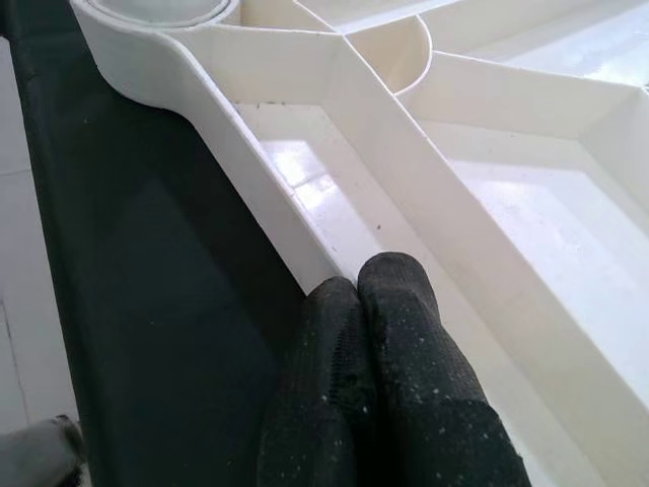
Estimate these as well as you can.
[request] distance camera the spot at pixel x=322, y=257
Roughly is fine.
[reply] 10 cm.
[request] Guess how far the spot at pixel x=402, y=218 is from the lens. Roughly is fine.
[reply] 16 cm.
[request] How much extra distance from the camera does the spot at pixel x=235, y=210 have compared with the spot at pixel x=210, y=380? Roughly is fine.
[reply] 4 cm.
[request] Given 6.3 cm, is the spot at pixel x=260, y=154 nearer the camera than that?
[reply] No.
